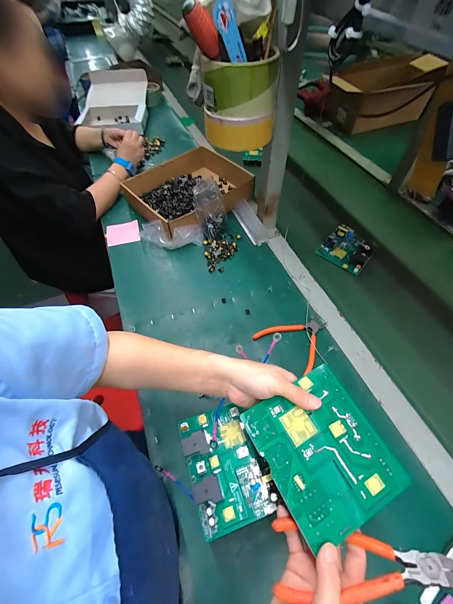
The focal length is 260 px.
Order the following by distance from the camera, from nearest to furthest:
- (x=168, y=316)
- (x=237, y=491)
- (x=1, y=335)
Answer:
(x=1, y=335), (x=237, y=491), (x=168, y=316)

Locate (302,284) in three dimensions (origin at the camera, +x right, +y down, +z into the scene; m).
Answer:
(0.175, -0.040, 0.606)

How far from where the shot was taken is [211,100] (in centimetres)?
44.1

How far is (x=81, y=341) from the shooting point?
279mm

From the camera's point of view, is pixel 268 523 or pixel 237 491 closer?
pixel 237 491

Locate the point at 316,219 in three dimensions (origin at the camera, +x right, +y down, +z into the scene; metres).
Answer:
(0.235, -0.215, 0.692)

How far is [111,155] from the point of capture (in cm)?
91.2

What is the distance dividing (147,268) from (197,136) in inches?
24.43

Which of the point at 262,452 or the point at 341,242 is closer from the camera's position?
the point at 262,452

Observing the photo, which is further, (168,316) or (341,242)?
(341,242)

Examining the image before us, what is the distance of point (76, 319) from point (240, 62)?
1.372 feet

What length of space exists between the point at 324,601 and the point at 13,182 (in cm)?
86.5

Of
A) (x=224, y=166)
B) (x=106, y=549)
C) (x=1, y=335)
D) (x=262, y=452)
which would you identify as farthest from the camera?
(x=224, y=166)

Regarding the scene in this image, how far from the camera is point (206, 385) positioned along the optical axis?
0.303m

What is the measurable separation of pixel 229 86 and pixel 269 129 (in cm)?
9.1

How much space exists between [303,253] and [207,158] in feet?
1.366

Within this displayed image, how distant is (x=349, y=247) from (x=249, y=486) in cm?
57.6

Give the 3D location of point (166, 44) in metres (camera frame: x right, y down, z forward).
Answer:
(-0.300, -1.287, 1.319)

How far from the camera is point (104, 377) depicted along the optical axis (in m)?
0.330

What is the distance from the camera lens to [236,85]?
40.8 centimetres

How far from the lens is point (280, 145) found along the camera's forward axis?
534mm

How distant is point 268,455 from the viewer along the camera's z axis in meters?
0.262

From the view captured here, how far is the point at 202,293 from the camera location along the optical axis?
0.596 meters
